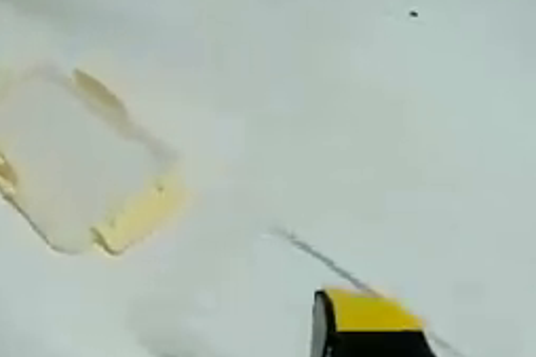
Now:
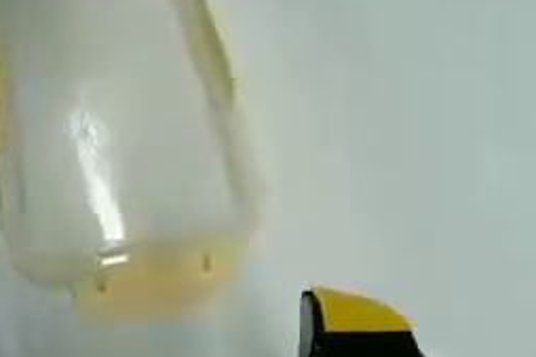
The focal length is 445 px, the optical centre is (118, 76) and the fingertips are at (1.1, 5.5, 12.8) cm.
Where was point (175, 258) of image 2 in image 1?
[143, 196]
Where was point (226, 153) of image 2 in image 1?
[140, 140]
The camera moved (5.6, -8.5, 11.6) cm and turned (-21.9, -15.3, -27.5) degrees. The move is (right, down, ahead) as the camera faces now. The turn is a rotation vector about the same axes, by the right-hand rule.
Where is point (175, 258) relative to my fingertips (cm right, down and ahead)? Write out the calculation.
Same point in image 1: (143, 196)
Lens distortion: noticeable, but triangulation still works here
Corrected for the turn = (143, 196) rotated by (21.9, 15.3, 27.5) degrees = (242, 56)
Shift in y = 56 − 258 = -202 px
Pixels from centre = 56 − 76 = -20 px
Depth = (focal length × move down − pixels from centre × move ahead) ÷ shift = (445 × (-8.5) − (-20) × 11.6) ÷ (-202) = (-3782.5 − (-232)) ÷ (-202) = -3550.5 ÷ (-202) = 17.6 cm
Right of the camera ≈ 2.4 cm
Down from the camera ≈ 7.6 cm
Offset = (right, down, depth) − fingertips = (2.4, 7.6, 17.6) − (1.1, 5.5, 12.8) = (1.3, 2.1, 4.8) cm
Between the fingers? no
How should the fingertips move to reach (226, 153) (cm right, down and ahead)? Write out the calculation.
Same point in image 1: (140, 140)
Lens distortion: small
Corrected for the turn = (140, 140) rotated by (21.9, 15.3, 27.5) degrees = (269, 5)
Shift in y = 5 − 153 = -148 px
Pixels from centre = 5 − 76 = -71 px
Depth = (focal length × move down − pixels from centre × move ahead) ÷ shift = (445 × (-8.5) − (-71) × 11.6) ÷ (-148) = (-3782.5 − (-823.6)) ÷ (-148) = -2958.9 ÷ (-148) = 20.0 cm
Right of the camera ≈ 5.0 cm
Down from the camera ≈ 3.5 cm
Offset = (right, down, depth) − fingertips = (5.0, 3.5, 20.0) − (1.1, 5.5, 12.8) = (3.9, -2.0, 7.2) cm
Between the fingers? no
